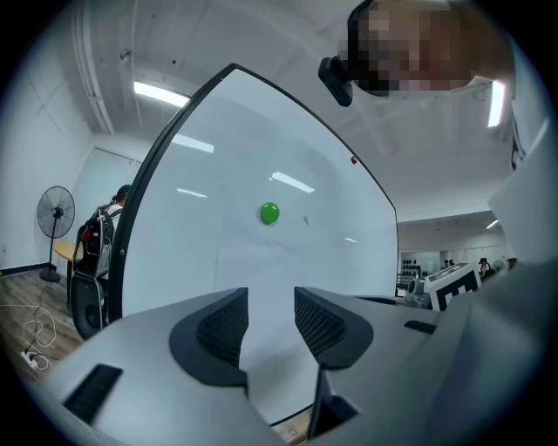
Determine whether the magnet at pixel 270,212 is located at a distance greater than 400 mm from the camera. No
